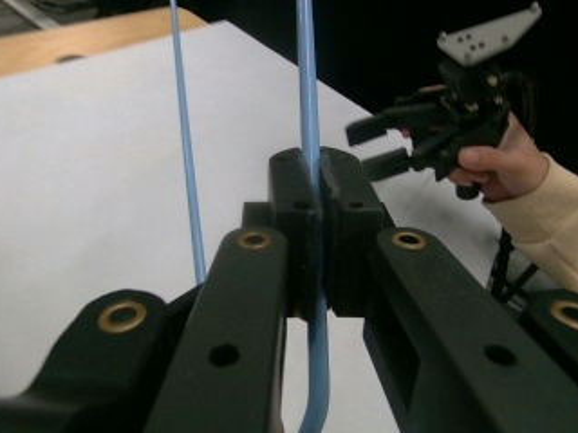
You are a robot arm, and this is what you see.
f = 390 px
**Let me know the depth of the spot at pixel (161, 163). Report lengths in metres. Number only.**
0.372

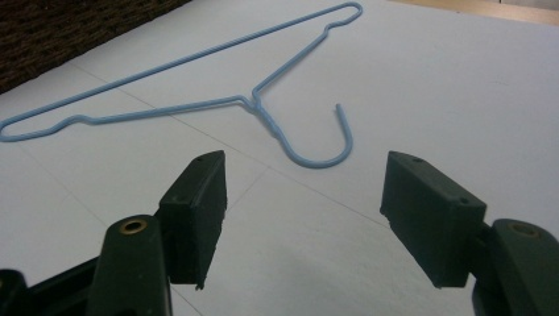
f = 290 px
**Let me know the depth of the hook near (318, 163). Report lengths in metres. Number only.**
0.193

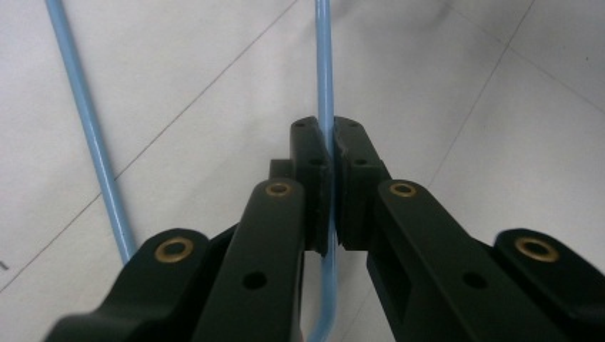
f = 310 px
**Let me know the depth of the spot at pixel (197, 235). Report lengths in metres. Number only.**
0.065

